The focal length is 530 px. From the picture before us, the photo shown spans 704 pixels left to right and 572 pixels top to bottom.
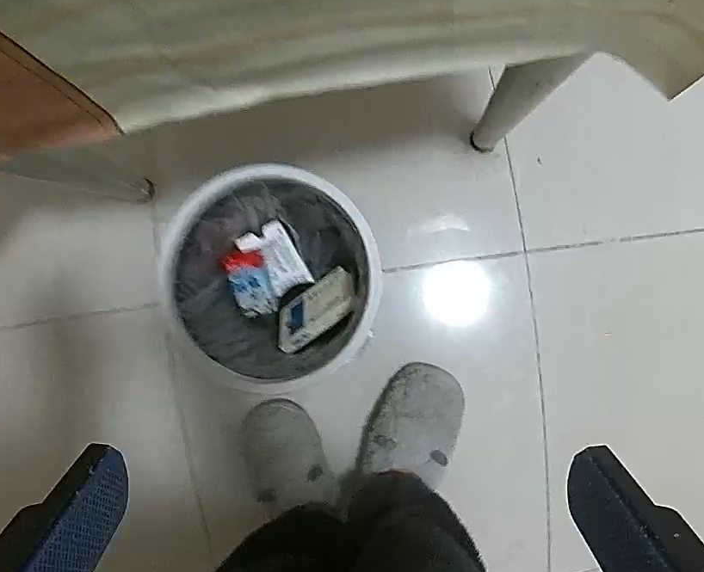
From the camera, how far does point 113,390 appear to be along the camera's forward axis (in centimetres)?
86.6

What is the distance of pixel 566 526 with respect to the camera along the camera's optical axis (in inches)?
33.02

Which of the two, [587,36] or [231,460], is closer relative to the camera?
[587,36]

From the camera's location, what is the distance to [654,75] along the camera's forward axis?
37.0 cm

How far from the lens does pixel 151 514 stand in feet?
2.827

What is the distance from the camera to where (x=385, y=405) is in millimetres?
806

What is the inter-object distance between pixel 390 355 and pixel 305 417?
0.171 m

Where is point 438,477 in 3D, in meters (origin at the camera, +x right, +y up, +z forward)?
(0.136, -0.300, 0.787)

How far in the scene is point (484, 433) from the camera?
846 millimetres

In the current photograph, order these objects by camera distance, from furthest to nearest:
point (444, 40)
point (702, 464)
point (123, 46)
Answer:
point (702, 464)
point (444, 40)
point (123, 46)

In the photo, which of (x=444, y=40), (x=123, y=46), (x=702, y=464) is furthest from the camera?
(x=702, y=464)

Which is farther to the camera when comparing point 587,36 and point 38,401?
point 38,401

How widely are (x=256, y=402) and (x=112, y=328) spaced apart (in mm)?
290

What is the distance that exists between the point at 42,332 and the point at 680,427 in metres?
1.208

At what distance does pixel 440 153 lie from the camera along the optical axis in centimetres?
85.3

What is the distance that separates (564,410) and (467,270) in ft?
0.969

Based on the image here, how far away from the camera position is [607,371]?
83.9 cm

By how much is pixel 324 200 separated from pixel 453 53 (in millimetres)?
283

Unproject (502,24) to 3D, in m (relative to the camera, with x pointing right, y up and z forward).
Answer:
(0.096, 0.168, 0.302)

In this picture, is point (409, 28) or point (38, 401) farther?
point (38, 401)

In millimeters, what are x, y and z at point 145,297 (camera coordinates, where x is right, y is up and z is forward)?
(-354, -18, 866)

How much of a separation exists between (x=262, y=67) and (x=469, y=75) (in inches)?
24.63

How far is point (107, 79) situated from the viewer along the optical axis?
0.295 m
